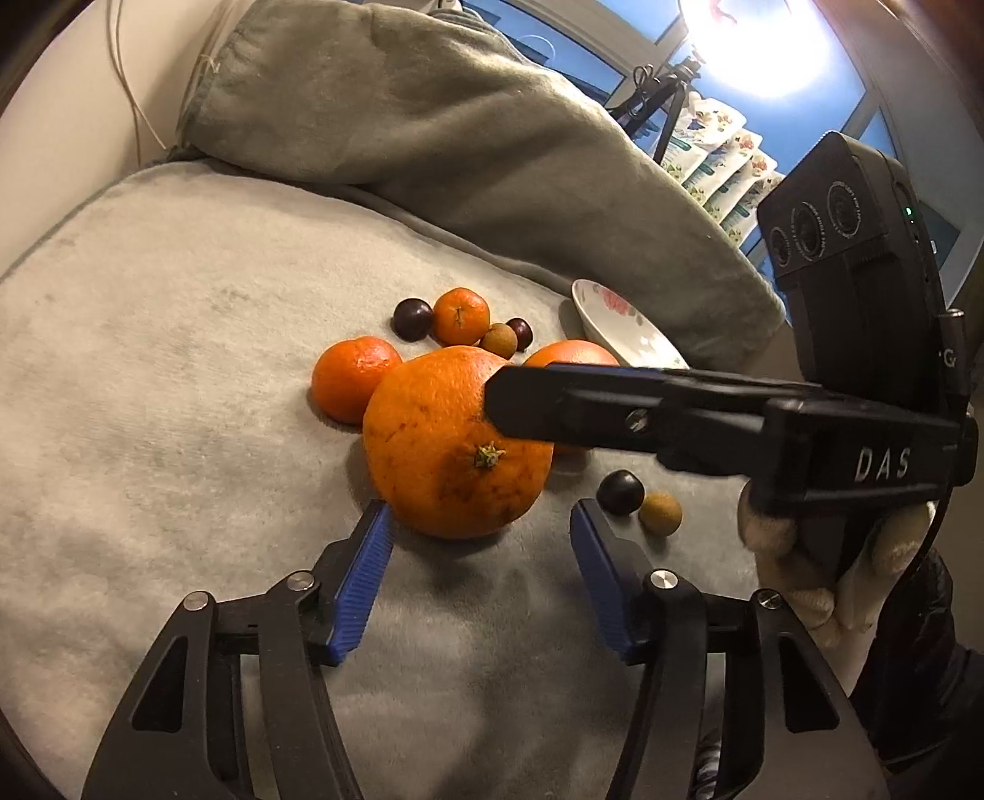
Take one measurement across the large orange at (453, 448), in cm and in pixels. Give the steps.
Actual size ≈ 6.6 cm
Opposite edges: (406, 362), (498, 530)
Size in pixels = √((498 − 406)² + (530 − 362)²) = 192 px
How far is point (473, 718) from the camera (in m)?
0.096
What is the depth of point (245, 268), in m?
0.181
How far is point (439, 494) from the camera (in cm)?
11.6
